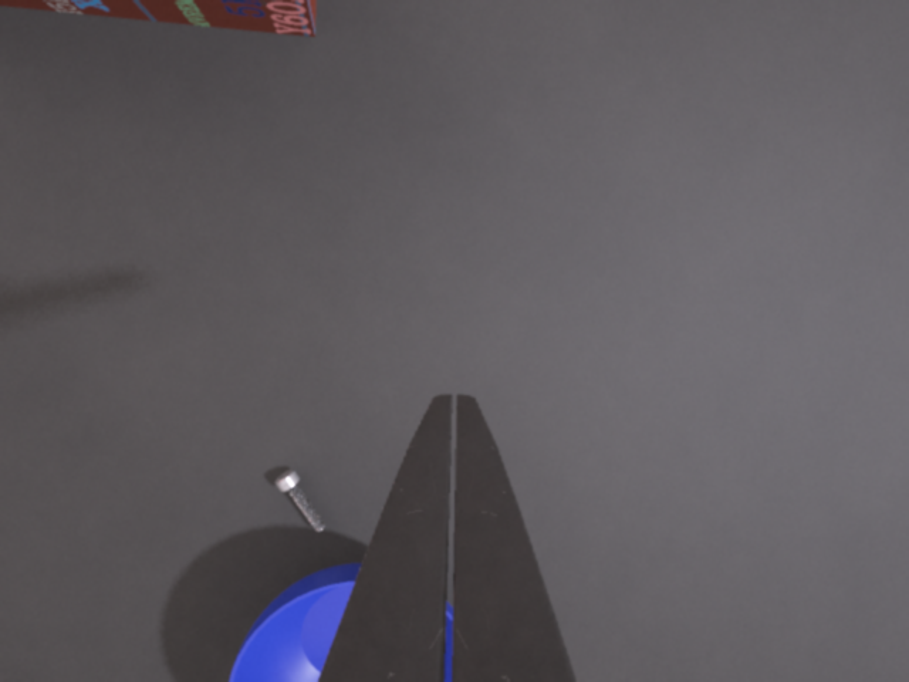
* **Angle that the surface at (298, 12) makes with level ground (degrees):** 90
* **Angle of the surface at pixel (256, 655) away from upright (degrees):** 32
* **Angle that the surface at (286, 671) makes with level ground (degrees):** 41
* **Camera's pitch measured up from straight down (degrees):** 13
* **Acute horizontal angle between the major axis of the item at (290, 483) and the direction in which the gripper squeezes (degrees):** 58
